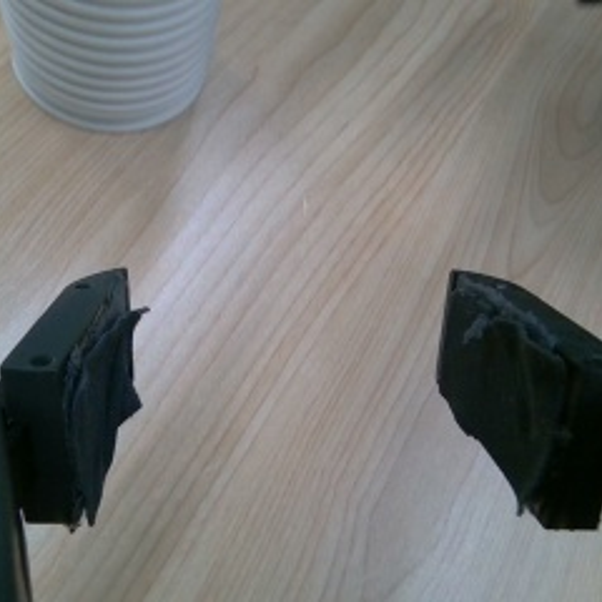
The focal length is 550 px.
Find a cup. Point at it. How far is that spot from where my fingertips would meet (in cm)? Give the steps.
Where the fingertips would meet: at (279, 337), depth ≈ 11.4 cm
Cup: at (109, 56), depth ≈ 16.6 cm
Forward = object depth - fingertip depth = 16.6 - 11.4 = 5.2 cm
Right of the fingertips ≈ -4.8 cm
Down from the fingertips ≈ -8.3 cm
Straight-line distance = √(forward² + right² + down²) = √(5.2² + (-4.8)² + (-8.3)²) = 10.9 cm
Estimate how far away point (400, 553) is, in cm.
15.8
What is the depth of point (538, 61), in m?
0.259
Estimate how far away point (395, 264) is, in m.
0.197
